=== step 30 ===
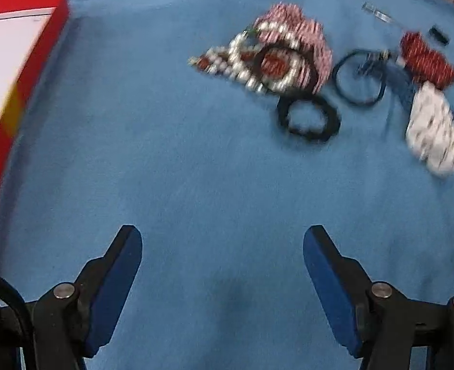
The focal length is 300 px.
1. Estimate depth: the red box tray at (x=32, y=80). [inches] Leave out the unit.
7.1
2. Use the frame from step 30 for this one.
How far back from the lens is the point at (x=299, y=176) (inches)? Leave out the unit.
8.0
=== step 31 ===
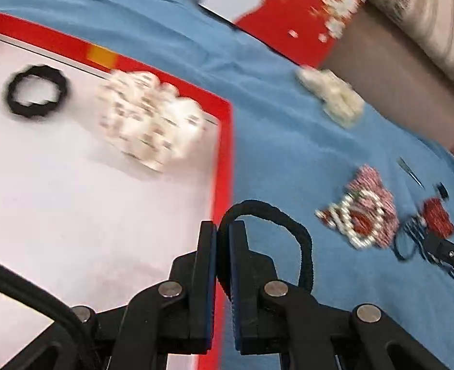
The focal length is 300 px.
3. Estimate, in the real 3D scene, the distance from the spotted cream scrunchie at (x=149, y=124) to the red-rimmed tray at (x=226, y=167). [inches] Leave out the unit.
2.6
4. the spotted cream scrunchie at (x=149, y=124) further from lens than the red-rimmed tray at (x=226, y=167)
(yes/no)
no
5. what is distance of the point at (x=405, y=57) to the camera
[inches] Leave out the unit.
21.2
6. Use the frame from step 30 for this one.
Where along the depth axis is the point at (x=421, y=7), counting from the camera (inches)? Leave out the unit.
16.2
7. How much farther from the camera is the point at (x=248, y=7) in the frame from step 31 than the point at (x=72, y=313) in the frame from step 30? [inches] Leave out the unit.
13.7
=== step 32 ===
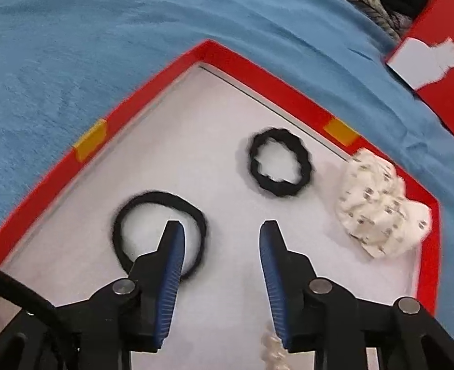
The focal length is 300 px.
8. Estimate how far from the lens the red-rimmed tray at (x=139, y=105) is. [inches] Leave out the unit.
7.2
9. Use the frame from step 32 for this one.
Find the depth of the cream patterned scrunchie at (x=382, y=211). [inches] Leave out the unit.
7.1
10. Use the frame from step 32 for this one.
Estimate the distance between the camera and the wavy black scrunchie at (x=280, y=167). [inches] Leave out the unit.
8.4
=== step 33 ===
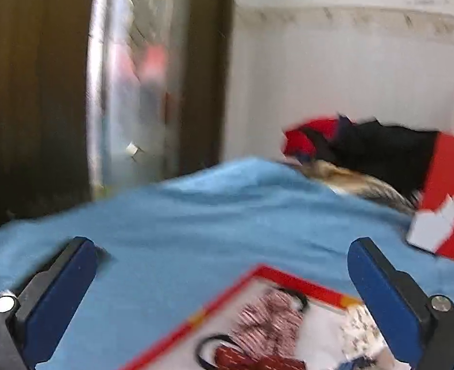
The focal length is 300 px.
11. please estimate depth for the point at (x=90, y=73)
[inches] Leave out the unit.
29.3
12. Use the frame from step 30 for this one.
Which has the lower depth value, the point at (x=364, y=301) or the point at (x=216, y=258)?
point at (x=364, y=301)
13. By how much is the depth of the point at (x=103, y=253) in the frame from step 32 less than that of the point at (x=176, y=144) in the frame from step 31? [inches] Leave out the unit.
1.9
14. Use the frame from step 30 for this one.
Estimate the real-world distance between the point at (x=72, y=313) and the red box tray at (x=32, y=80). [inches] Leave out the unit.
7.5
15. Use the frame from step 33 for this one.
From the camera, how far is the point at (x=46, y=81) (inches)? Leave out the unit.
25.5
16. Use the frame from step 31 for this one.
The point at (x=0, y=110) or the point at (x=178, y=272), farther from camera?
point at (x=0, y=110)
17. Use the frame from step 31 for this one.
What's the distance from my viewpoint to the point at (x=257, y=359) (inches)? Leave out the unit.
7.1
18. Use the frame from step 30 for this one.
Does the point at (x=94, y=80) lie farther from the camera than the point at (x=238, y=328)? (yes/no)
yes
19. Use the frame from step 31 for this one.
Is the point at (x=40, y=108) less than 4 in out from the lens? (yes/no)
no
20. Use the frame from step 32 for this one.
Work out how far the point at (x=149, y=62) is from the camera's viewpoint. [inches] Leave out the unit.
8.6
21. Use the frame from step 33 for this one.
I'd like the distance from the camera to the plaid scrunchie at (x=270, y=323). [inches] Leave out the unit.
11.3
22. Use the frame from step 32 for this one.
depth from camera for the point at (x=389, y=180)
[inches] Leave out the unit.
8.0
